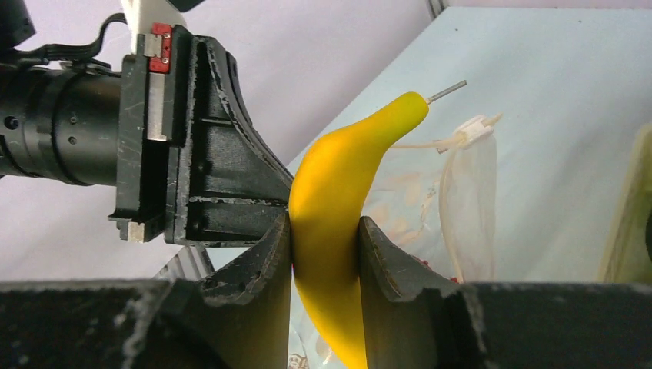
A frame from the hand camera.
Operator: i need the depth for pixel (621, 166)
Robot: 34.4 centimetres
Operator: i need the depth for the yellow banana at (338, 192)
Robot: 12.9 centimetres
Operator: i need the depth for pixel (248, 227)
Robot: 17.5 centimetres
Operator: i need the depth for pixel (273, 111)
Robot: 63.6 centimetres
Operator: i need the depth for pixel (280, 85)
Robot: 62.2 centimetres
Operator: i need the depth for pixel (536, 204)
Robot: 36.6 centimetres
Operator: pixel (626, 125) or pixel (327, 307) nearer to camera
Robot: Pixel (327, 307)
